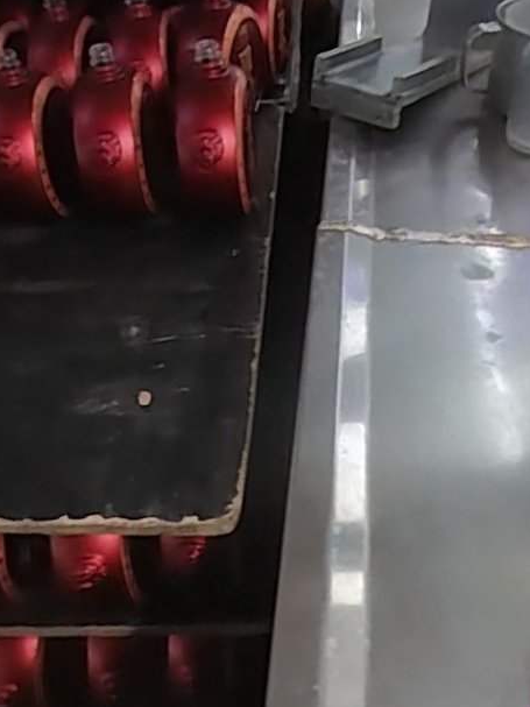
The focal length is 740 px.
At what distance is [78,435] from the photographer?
523 millimetres

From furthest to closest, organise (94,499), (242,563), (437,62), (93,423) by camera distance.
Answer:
(437,62) > (242,563) > (93,423) > (94,499)

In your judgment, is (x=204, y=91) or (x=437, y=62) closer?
(x=204, y=91)

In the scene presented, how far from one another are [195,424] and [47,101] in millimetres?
339

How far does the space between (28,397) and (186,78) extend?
316mm

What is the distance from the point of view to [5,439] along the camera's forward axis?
52.5 cm

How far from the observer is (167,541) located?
53.1 cm

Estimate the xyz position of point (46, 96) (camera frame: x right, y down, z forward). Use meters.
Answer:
(-0.197, -0.232, 0.658)

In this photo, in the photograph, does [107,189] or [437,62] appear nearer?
[107,189]

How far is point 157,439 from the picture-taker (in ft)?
1.692

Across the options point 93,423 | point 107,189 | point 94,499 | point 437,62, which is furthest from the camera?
point 437,62

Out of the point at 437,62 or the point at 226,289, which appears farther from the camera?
the point at 437,62

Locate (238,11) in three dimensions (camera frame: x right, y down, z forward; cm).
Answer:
(-2.8, -35.5, 74.8)

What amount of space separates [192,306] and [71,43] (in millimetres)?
364

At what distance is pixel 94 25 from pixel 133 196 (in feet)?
0.716

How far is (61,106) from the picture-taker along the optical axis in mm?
651

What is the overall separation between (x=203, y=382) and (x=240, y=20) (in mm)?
420

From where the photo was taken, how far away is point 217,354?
57.5cm

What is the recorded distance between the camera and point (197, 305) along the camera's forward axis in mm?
620

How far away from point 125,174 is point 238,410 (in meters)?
0.257

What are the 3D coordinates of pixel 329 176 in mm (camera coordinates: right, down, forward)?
(57, -157, 645)

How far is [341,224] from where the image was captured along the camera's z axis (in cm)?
59.3

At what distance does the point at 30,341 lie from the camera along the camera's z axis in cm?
59.2
